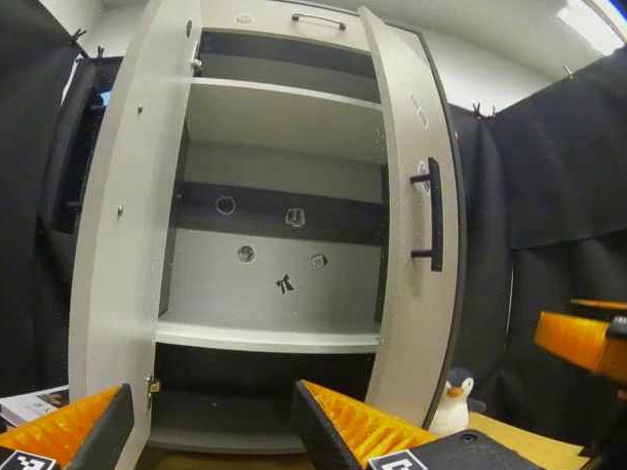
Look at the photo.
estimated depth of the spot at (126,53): 202 millimetres
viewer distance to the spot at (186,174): 643 millimetres
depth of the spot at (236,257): 664 millimetres
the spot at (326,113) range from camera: 559 millimetres
